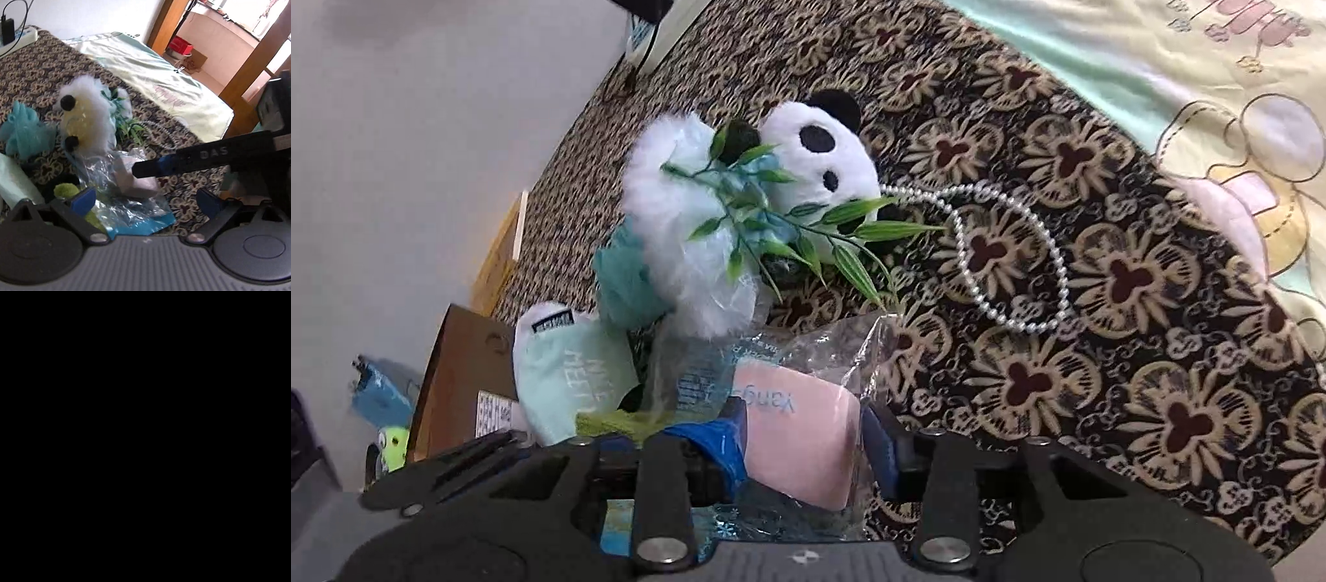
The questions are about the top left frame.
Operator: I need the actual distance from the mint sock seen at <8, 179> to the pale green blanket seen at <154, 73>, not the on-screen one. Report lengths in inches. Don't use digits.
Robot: Twenty-four inches
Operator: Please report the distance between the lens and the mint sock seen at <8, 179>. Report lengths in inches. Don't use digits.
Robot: Five inches
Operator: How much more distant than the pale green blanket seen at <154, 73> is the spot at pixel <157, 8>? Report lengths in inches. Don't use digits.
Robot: Twelve inches
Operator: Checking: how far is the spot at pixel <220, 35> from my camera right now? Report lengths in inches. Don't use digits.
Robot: Sixty-nine inches
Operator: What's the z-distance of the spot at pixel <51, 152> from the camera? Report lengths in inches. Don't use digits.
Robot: Eight inches
